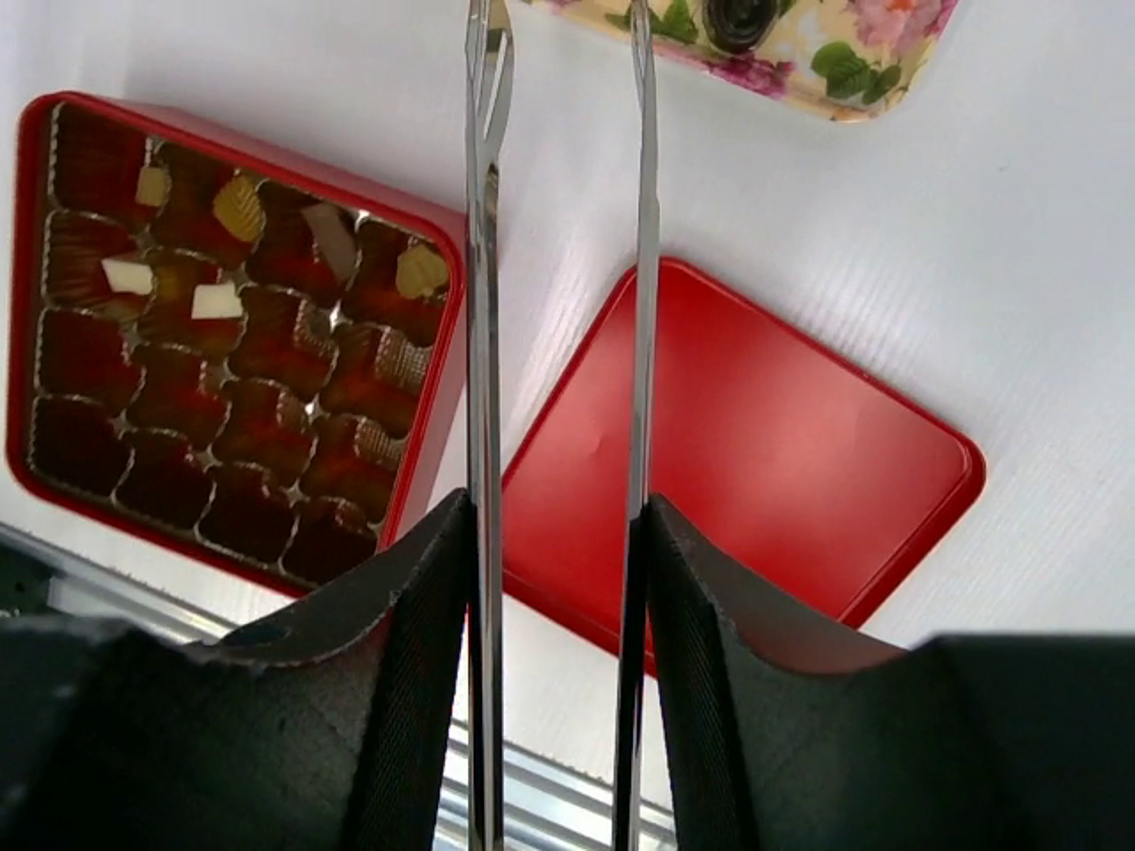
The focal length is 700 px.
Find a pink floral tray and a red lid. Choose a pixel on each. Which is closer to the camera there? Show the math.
Pink floral tray: pixel (841, 61), depth ≈ 26.6 cm
Red lid: pixel (813, 474), depth ≈ 32.1 cm
Depths: 26.6 < 32.1
Answer: pink floral tray
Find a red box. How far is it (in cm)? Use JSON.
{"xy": [234, 390], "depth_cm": 30.2}
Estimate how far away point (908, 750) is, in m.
0.038
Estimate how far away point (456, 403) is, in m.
0.329
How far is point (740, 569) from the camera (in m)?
0.104
